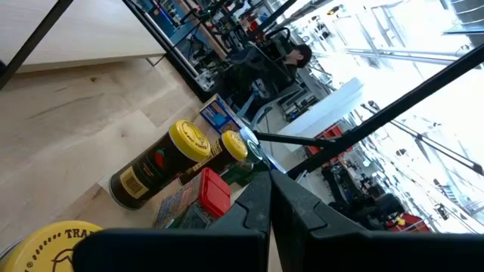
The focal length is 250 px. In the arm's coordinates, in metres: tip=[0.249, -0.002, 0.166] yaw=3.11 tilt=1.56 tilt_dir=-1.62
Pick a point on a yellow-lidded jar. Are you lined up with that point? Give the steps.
Yellow-lidded jar: at (180, 149)
Where the gripper would land if lowered straight down: below the picture
Error right in the picture: about -0.015 m
Error up in the picture: about 0.126 m
Picture right, in the arm's axes = (cos(yaw), sin(yaw)) = (cos(3.11), sin(3.11)) = (-1.000, 0.032)
Picture up, in the arm's axes = (-sin(yaw), cos(yaw)) = (-0.032, -1.000)
Move = error right * picture right + error up * picture up = -0.015 * (-1.000, 0.032) + 0.126 * (-0.032, -1.000) = (0.011, -0.126) m
New position = tip + move = (0.249, -0.002) + (0.011, -0.126) = (0.260, -0.128) m
Distance to move = sqrt(0.011^2 + (-0.126)^2) = 0.126 m
Lined up (within 0.02 m)? 0.126 >= 0.02, so no
